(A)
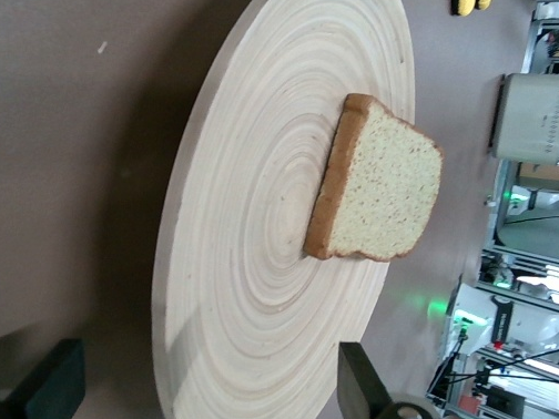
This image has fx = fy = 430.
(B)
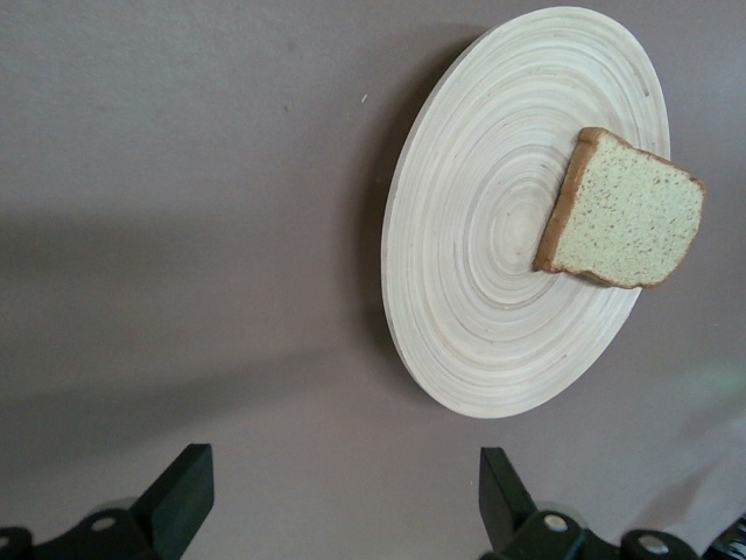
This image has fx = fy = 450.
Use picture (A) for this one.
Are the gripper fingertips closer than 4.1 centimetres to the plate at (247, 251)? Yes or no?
No

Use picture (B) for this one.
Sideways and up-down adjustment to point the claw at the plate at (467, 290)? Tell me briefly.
Needs 7.9 centimetres to the right and 4.2 centimetres up to point at the plate at (467, 290).

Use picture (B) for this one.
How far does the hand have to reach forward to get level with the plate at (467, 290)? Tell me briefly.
18.1 centimetres ahead.

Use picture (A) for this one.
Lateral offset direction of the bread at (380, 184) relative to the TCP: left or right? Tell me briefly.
From what I can see, right.

